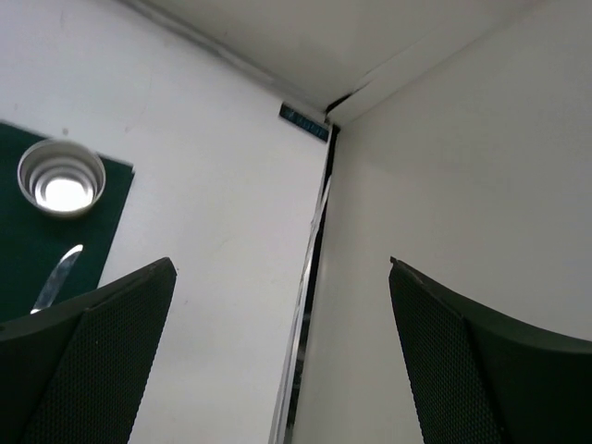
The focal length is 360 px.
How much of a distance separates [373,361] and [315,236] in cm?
24.4

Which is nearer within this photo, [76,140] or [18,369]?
[18,369]

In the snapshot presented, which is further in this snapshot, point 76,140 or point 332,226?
point 332,226

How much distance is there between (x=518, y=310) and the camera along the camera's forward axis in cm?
35.8

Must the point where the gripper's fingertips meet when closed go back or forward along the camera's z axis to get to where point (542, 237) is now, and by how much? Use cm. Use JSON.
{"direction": "forward", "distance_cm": 20.9}

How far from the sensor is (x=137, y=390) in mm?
116

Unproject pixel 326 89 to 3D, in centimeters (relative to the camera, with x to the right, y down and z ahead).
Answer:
(5.6, -26.0, 68.1)

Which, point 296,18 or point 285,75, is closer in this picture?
point 296,18

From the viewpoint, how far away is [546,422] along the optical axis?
60 mm

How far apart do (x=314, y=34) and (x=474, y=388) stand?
0.592 meters

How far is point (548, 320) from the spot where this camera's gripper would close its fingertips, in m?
0.310

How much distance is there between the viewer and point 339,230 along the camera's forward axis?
2.164 feet

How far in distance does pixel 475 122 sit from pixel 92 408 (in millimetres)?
504

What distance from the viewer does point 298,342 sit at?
1.976 feet

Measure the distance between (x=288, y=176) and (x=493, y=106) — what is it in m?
0.325

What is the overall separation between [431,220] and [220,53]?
44.2cm

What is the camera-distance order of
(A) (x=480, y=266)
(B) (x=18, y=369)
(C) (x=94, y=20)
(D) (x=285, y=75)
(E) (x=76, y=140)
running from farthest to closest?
(D) (x=285, y=75) → (C) (x=94, y=20) → (E) (x=76, y=140) → (A) (x=480, y=266) → (B) (x=18, y=369)

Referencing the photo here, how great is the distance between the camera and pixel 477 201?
1.420 feet

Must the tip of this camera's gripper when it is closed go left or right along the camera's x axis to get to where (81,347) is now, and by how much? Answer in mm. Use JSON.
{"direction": "left", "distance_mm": 45}

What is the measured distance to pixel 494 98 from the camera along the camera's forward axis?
1.480ft

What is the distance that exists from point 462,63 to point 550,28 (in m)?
0.116

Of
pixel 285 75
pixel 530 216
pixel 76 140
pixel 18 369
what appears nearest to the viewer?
pixel 18 369

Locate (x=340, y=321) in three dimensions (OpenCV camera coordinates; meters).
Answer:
(0.072, 0.152, 0.586)

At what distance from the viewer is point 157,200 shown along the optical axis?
0.506 m

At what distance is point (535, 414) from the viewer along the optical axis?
62mm

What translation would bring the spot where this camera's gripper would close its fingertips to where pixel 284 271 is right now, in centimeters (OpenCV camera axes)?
(-1.3, 5.5, 44.4)

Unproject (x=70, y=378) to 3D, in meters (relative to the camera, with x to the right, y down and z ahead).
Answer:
(-0.052, 0.035, 0.082)
